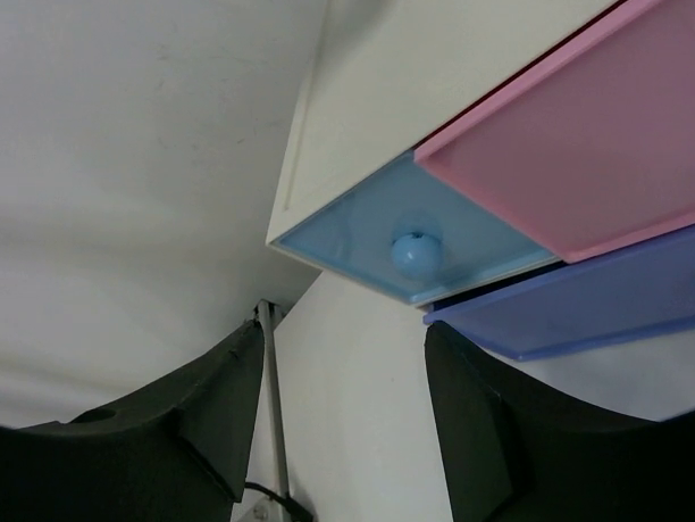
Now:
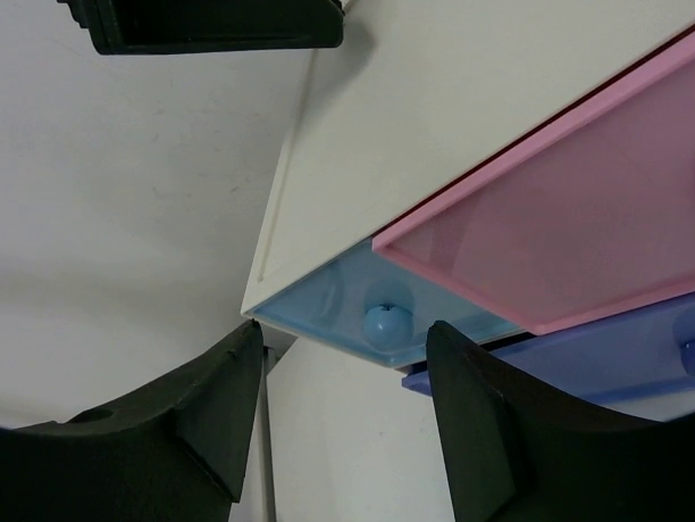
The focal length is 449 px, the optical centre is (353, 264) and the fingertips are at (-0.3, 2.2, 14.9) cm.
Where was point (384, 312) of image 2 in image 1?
[414, 240]
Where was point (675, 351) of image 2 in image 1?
out of view
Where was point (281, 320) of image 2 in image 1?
[305, 251]
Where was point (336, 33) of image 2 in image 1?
out of view
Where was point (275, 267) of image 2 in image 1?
[301, 195]
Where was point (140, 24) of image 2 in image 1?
out of view
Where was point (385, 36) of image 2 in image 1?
out of view
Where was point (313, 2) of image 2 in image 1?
out of view
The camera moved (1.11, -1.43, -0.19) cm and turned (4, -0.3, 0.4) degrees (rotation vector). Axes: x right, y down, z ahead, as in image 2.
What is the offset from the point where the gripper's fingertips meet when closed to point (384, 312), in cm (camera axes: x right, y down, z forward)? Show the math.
In image 1: (414, 240)
Lens distortion: small
With the camera's turn undone = (414, 240) rotated by (-4, 0.3, -0.4) degrees = (416, 271)
Shift in y = 271 − 312 = -41 px
Pixels from centre = 271 − 264 = 7 px
Depth = (focal length × move down − pixels from centre × move ahead) ÷ shift = (449 × (-1.43) − 7 × (-0.19)) ÷ (-41) = (-642.07 − (-1.33)) ÷ (-41) = -640.74 ÷ (-41) = 15.6 cm
Right of the camera = (x − centre x) × depth ÷ focal length = (384 − 353) × 15.6 ÷ 449 = 1.1 cm
Down from the camera = (y − centre y) × depth ÷ focal length = (312 − 264) × 15.6 ÷ 449 = 1.7 cm
Offset = (right, down, depth) − fingertips = (1.1, 1.7, 15.6) − (-0.3, 2.2, 14.9) = (1.4, -0.5, 0.7) cm
Is that point where the fingertips would close? maybe
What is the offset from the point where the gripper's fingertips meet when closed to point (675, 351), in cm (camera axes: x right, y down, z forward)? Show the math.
In image 1: out of view, so can't triangulate
Estimated depth ≈ 15.0 cm
Right of the camera ≈ 10.9 cm
Down from the camera ≈ 3.0 cm
Offset = (right, down, depth) − fingertips = (10.9, 3.0, 15.0) − (-0.3, 2.2, 14.9) = (11.2, 0.8, 0.1) cm
Is that point where the fingertips would close? no
